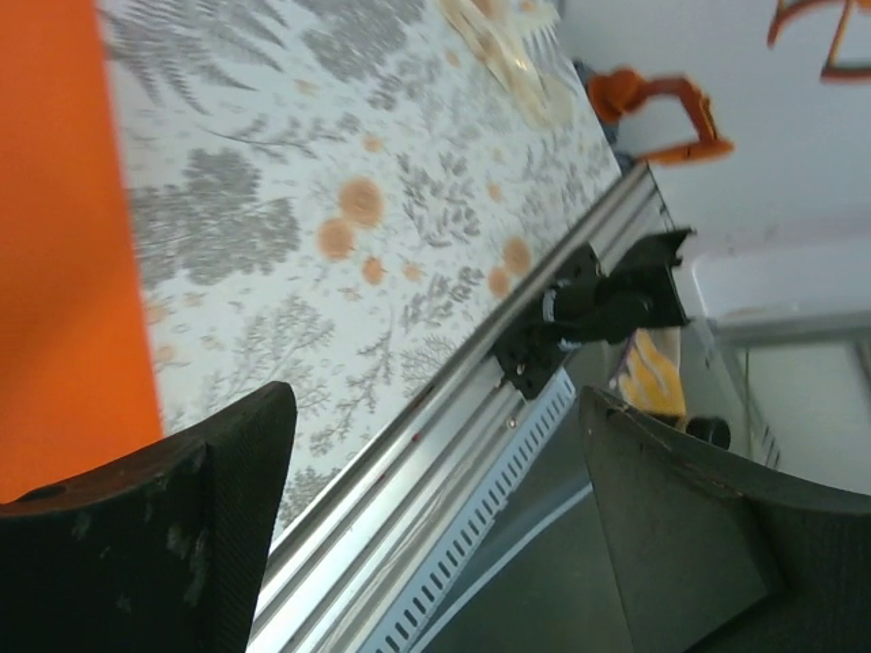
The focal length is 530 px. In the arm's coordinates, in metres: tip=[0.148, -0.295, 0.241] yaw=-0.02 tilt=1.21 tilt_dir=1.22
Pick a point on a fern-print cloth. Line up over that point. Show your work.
Fern-print cloth: at (343, 193)
Spot straight below the gripper: (196, 420)
Gap right in the image ≈ 0.091 m
Gap up in the image ≈ 0.175 m
Image right, in the arm's axes = (cos(yaw), sin(yaw)) = (cos(-0.02), sin(-0.02)) = (1.000, -0.020)
Image up, in the arm's axes = (-sin(yaw), cos(yaw)) = (0.020, 1.000)
Move = gap right × image right + gap up × image up = 0.091 × (1.000, -0.020) + 0.175 × (0.020, 1.000) = (0.095, 0.173) m
Target = tip + move = (0.148, -0.295) + (0.095, 0.173) = (0.243, -0.122) m
Length of the move = √(0.095² + 0.173²) = 0.197 m
Lined up already (within 0.02 m)? 0.197 ≥ 0.02, so no
